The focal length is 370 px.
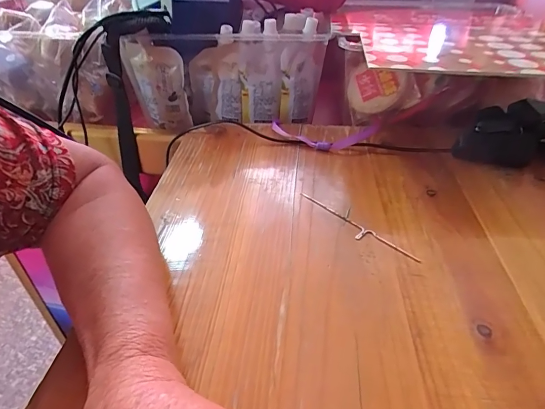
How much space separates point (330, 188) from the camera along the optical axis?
0.365 meters

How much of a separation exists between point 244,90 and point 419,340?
1.303ft

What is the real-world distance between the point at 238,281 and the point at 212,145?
0.735 feet

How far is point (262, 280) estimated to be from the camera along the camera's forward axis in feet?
0.887

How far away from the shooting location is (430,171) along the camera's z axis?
0.381 meters

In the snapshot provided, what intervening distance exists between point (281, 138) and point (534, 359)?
0.314 meters

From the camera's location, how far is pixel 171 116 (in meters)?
0.552

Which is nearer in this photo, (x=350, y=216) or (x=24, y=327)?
(x=350, y=216)

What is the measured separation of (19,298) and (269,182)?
1165 mm

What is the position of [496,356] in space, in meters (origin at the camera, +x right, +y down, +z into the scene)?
(0.134, 0.091, 0.223)

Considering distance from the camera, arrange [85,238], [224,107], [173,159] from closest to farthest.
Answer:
[85,238], [173,159], [224,107]

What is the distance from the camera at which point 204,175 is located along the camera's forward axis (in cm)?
39.4

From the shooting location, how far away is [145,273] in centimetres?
21.9

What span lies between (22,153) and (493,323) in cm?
31.9

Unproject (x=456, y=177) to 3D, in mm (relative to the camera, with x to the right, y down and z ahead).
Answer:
(180, -27, 366)

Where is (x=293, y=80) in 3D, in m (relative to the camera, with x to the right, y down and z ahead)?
(0.029, -0.167, 0.503)

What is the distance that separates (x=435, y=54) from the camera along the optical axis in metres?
0.691

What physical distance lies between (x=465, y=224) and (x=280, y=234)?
0.157 metres

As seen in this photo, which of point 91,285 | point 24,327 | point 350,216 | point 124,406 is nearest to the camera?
point 124,406

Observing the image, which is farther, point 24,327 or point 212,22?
point 24,327

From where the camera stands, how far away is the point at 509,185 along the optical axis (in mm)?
367

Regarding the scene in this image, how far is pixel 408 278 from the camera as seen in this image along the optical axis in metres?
0.272

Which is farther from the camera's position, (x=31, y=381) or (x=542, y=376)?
(x=31, y=381)
